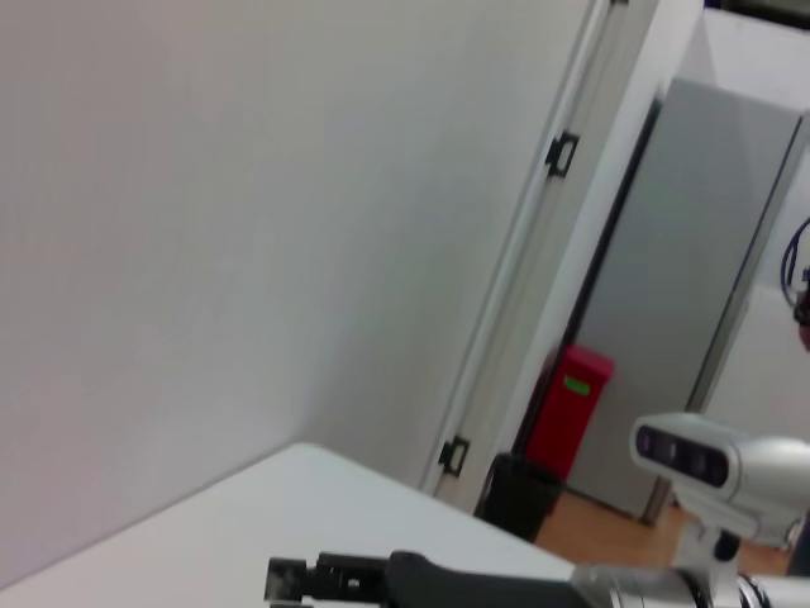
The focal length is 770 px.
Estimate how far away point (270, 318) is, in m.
0.617
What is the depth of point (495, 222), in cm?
115.8
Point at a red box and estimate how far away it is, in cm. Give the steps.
Pixel: (584, 373)
Edges: (544, 400), (589, 420)
Apparent size = √((589 - 544)² + (420 - 400)²) = 49 px
True size ≈ 16.6 cm
Distance from the camera = focal length × true size / apparent size = 770 × 16.6 / 49 = 260.9 cm
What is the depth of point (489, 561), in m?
0.667
